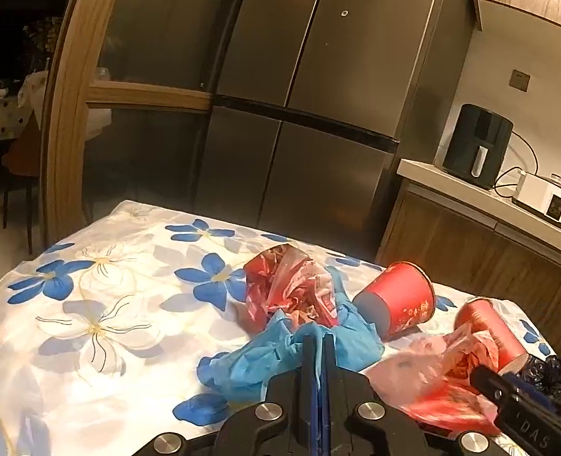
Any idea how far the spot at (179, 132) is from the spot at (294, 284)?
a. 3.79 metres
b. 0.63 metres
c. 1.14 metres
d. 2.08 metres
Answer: c.
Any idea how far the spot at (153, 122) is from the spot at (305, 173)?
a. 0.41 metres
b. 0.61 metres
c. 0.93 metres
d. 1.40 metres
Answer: b.
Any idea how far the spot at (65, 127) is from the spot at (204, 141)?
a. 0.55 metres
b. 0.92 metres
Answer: a.
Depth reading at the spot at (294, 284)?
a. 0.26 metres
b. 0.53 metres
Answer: a.
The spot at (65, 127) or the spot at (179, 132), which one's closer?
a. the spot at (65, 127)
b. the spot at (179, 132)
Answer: a.
